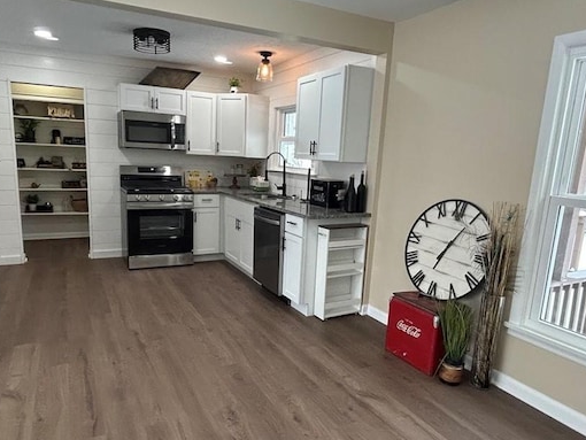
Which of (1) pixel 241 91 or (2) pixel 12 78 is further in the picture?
(1) pixel 241 91

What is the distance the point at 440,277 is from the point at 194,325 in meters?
1.94

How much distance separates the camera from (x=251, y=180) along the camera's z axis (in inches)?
221

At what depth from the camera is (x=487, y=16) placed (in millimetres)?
2639

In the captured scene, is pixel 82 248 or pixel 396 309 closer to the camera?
pixel 396 309

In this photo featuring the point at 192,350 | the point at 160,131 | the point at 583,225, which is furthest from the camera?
the point at 160,131

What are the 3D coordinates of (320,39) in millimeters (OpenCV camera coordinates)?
(194, -1324, 3046)

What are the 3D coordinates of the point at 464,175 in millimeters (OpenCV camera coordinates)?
(1155, -298, 2793)

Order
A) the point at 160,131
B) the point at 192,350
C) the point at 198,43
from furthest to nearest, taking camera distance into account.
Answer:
the point at 160,131
the point at 198,43
the point at 192,350

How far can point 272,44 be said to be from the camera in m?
4.16

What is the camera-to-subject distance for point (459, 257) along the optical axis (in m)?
2.79

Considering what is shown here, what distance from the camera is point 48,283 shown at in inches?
160

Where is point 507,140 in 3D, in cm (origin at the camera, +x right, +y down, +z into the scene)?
(129, -48, 252)

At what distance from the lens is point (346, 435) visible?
2.01 metres

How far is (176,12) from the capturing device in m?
2.53

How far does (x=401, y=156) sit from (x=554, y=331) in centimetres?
163

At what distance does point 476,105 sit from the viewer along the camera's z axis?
2.70 meters

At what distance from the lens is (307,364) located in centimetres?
271

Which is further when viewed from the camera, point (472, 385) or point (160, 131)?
point (160, 131)

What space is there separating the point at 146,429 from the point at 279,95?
420 centimetres

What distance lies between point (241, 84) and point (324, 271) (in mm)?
3393

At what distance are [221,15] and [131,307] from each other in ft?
8.17

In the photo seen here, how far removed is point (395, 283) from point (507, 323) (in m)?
1.01
